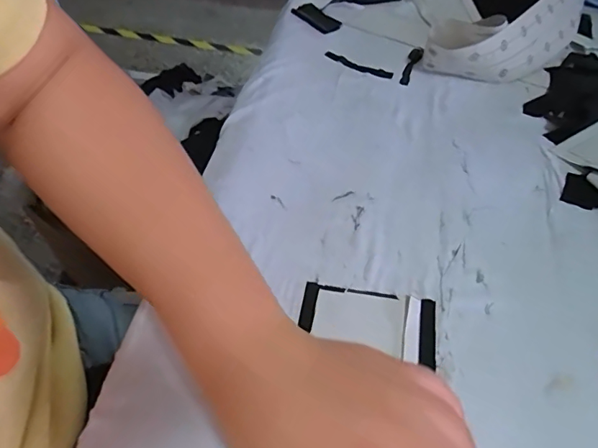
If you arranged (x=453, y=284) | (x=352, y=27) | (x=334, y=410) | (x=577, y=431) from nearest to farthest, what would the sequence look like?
(x=334, y=410), (x=577, y=431), (x=453, y=284), (x=352, y=27)

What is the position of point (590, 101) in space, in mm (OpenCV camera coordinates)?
(253, -107, 386)

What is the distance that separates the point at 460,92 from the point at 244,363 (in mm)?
373

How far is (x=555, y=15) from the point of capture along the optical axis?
0.491m

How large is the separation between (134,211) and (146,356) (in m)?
0.110

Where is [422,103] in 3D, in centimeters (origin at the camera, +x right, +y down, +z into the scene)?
(12.1, -11.7, 45.5)

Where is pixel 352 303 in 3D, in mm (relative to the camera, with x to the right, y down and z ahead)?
(37, 54, 319)

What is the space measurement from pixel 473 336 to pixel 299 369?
0.144 metres

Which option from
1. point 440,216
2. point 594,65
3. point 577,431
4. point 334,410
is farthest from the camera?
point 594,65

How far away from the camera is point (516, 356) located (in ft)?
0.934

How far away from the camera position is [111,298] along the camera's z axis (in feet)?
1.512

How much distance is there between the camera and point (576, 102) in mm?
401

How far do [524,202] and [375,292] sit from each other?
15.3cm

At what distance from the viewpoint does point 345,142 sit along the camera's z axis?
0.421m

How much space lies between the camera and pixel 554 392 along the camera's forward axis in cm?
27.1

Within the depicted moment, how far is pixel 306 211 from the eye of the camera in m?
0.366

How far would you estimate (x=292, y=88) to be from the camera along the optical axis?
1.551 ft

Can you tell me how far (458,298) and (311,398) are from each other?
155 millimetres

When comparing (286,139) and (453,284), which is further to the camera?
(286,139)

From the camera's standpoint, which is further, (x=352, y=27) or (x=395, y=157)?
(x=352, y=27)

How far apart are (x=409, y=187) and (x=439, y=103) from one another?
0.125m

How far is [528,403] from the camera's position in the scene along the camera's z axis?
0.268m
